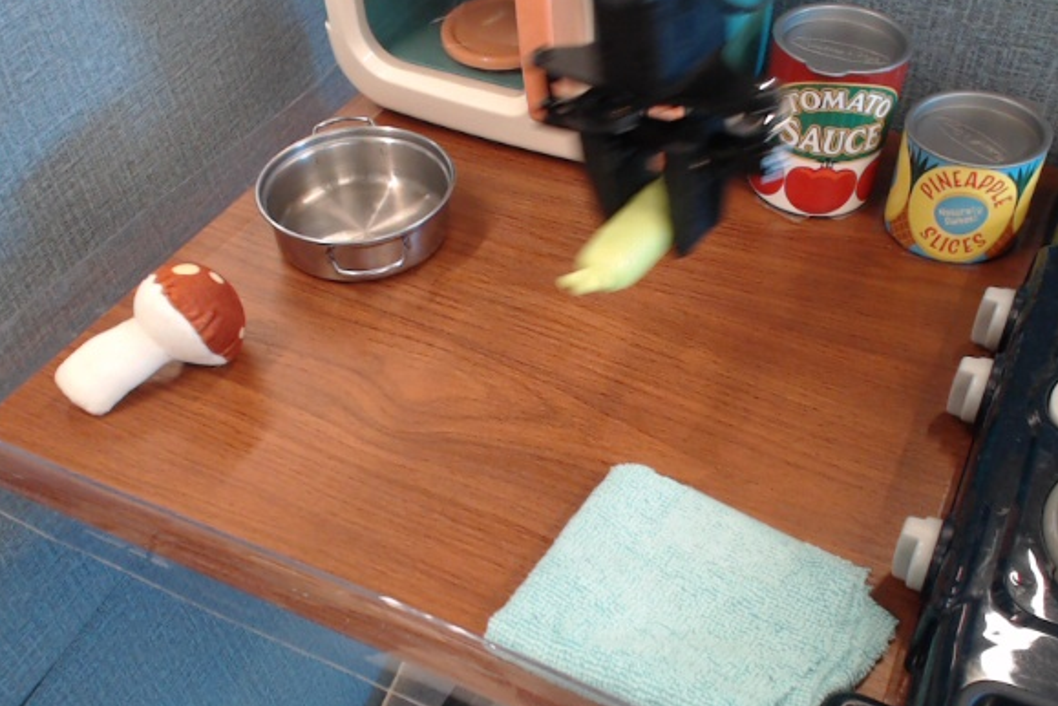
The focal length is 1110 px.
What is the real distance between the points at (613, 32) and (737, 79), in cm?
4.6
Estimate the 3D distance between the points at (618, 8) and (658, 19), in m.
0.015
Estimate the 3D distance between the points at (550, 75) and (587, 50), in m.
0.017
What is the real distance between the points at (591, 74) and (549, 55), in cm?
2.3
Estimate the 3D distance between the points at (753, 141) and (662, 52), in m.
0.045
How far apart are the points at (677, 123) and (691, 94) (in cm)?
2.2
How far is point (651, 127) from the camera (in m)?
0.401
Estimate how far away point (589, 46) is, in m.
0.411
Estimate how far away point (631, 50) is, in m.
0.372
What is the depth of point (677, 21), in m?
0.365
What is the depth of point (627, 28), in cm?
36.6
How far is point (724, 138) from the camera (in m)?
0.389
